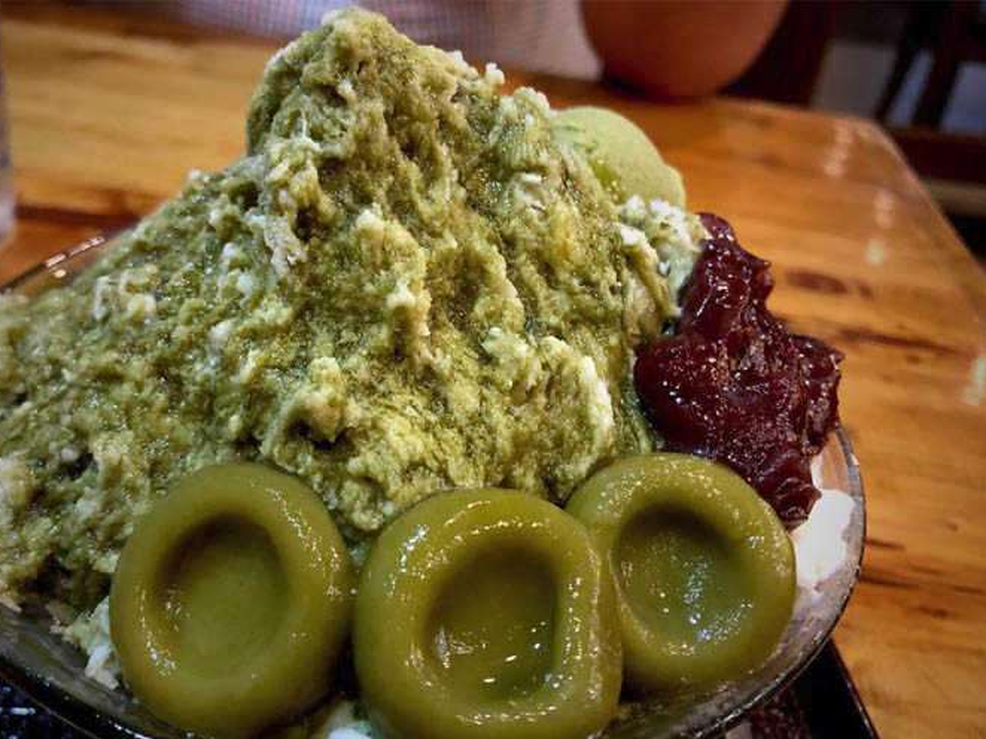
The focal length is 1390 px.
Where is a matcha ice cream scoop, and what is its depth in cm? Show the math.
Location: (620, 155)
Endpoints: (557, 112), (684, 203)
Apparent size = sqrt((684 - 557)**2 + (203 - 112)**2) = 156 px
Physical size ~ 3.3 cm
Distance = focal length * physical size / apparent size = 1390 * 3.3 / 156 = 29.4 cm
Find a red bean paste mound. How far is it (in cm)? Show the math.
Location: (742, 379)
Endpoints: (700, 215), (796, 525)
Apparent size = sqrt((796 - 700)**2 + (525 - 215)**2) = 325 px
Physical size ~ 5.9 cm
Distance = focal length * physical size / apparent size = 1390 * 5.9 / 325 = 25.2 cm
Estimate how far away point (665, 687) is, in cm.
21.5
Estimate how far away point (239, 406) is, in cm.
23.1
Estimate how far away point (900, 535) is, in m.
0.32
